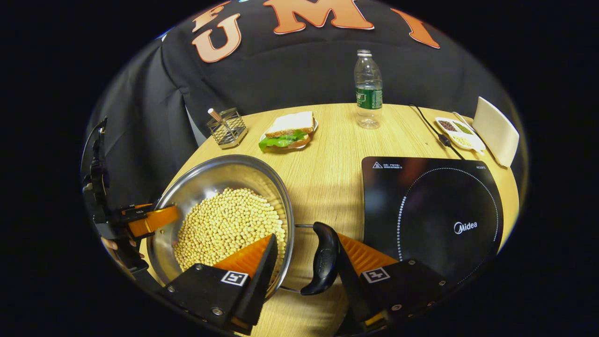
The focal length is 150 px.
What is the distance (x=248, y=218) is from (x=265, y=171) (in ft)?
0.29

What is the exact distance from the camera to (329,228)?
0.431ft

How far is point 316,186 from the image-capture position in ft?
0.83

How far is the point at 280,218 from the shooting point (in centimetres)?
18.4

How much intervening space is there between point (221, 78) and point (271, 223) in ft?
2.43

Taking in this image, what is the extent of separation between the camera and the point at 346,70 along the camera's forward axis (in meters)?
0.43

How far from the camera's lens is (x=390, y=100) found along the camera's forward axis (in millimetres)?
475

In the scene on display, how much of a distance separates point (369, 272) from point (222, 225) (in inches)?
8.41

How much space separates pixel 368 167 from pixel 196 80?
89.6 cm

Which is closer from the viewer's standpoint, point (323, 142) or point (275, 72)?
point (323, 142)

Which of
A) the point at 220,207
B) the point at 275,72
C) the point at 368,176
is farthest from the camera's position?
the point at 275,72

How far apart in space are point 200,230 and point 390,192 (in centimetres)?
29.2

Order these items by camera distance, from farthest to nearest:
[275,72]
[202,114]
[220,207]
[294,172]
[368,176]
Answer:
[202,114]
[275,72]
[294,172]
[220,207]
[368,176]

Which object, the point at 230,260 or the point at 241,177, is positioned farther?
the point at 241,177

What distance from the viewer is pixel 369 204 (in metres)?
0.15

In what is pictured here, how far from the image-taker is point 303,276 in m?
0.15

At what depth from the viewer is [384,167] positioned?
0.18 m

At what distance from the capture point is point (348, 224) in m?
0.19

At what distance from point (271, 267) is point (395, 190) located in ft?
0.53

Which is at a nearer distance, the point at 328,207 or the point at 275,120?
the point at 328,207

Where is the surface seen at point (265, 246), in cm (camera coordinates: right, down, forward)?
(-3.2, 7.6, 11.7)

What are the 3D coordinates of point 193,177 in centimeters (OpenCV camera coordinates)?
(-19.8, 1.3, 22.6)

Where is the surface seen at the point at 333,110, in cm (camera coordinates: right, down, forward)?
(10.8, -22.4, 45.0)
